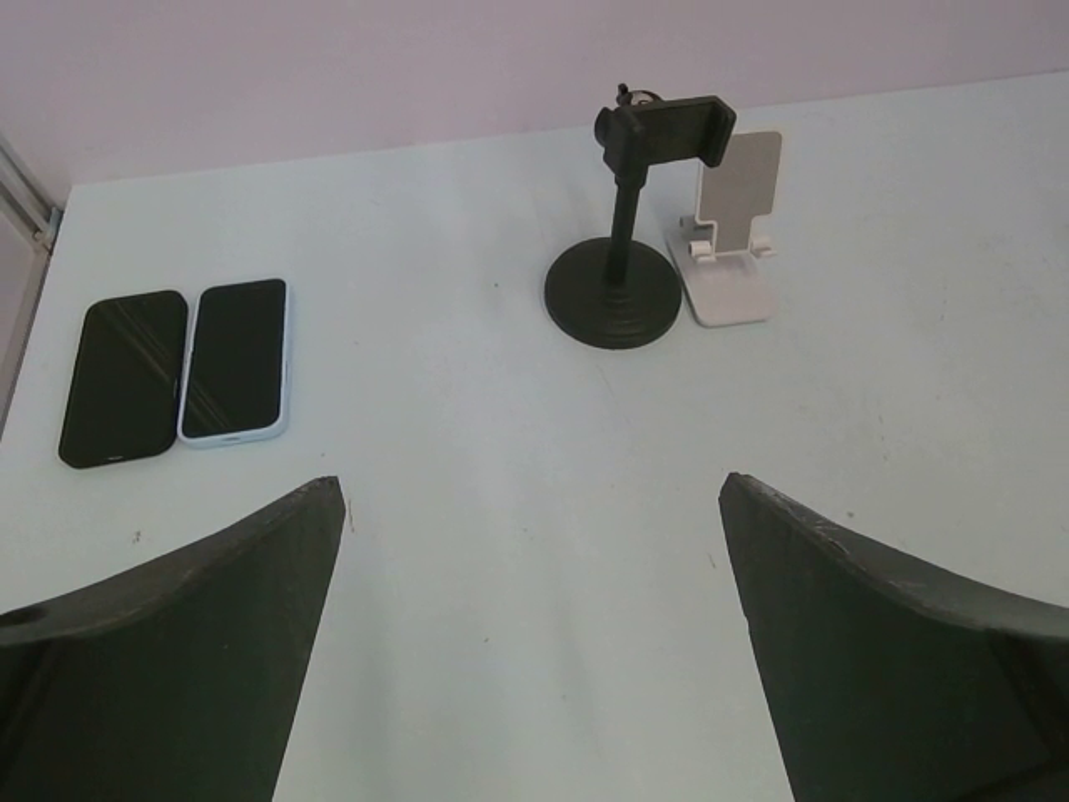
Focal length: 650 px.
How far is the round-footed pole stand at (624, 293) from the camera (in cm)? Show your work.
Real size ≈ 10.9 cm
Endpoints: (545, 293), (680, 293)
Size in the image = 680 - 545 = 135 px
Distance = focal length · real size / size in the image = 650 · 10.9 / 135 = 52.5 cm
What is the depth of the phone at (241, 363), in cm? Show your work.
Real size ≈ 7.7 cm
Endpoints: (185, 362), (287, 364)
Size in the image = √((287 - 185)² + (364 - 362)²) = 102 px
Distance = focal length · real size / size in the image = 650 · 7.7 / 102 = 49.1 cm
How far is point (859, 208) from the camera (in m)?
0.60
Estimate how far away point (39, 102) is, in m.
0.54
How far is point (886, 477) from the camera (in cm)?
45.5
